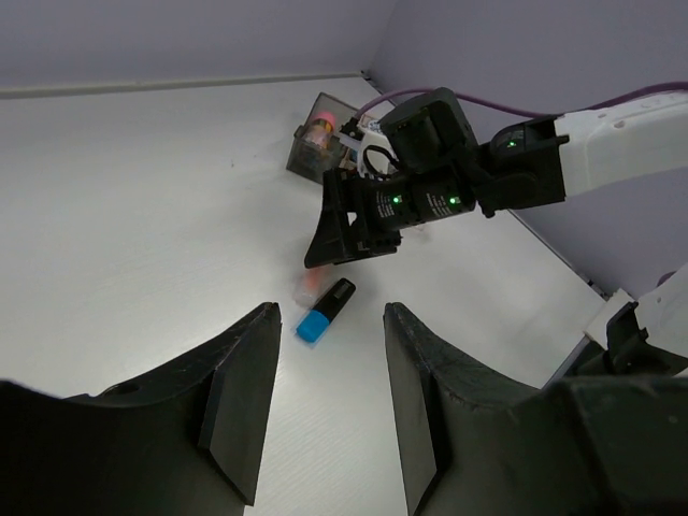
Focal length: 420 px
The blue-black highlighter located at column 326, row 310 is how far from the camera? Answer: 0.487 m.
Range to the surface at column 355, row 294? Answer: 0.539 m.
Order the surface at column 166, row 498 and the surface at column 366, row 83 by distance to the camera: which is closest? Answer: The surface at column 166, row 498.
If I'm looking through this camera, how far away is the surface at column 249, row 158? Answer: 0.628 m.
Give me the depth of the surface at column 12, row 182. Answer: 0.454 m.
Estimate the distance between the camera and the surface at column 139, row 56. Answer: 0.631 m.
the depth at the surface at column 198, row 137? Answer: 0.615 m.
